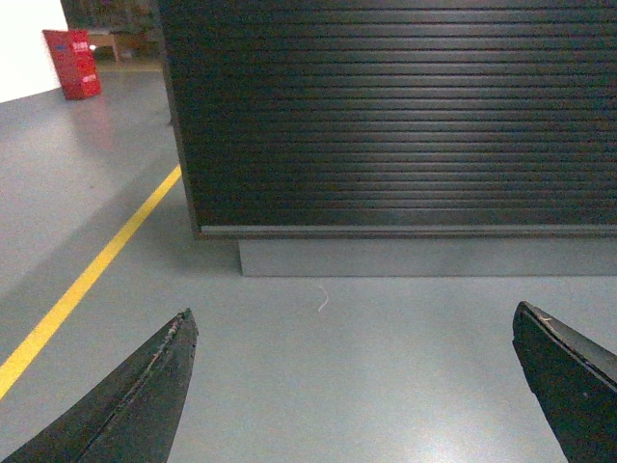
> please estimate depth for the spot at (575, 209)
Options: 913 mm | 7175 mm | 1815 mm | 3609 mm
913 mm
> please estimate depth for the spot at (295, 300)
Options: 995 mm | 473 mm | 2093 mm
995 mm
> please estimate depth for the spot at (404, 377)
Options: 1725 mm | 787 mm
787 mm
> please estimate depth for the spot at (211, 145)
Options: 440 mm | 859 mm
859 mm
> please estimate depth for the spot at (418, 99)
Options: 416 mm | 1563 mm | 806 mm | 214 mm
806 mm
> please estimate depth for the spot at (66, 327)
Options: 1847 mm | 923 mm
923 mm
